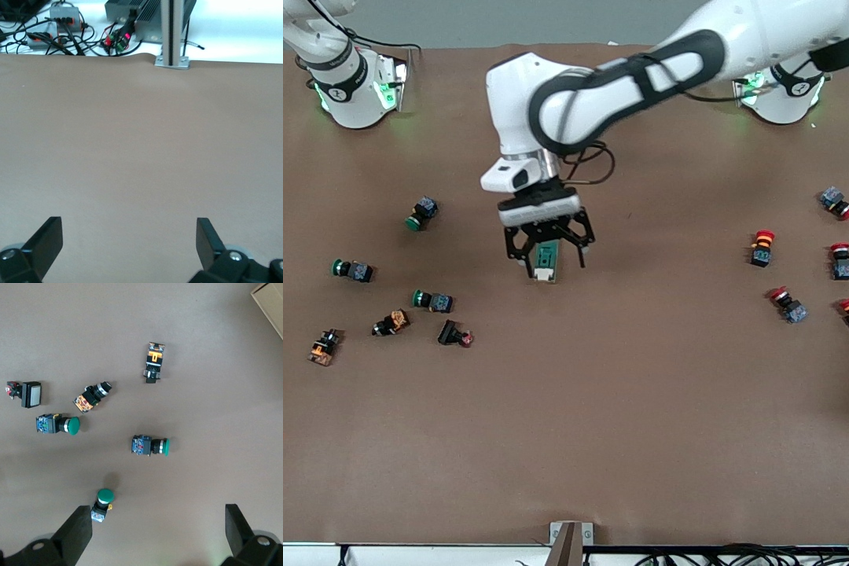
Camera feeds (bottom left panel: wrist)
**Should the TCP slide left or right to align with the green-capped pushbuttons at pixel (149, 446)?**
left

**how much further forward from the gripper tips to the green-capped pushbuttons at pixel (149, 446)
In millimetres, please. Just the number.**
317

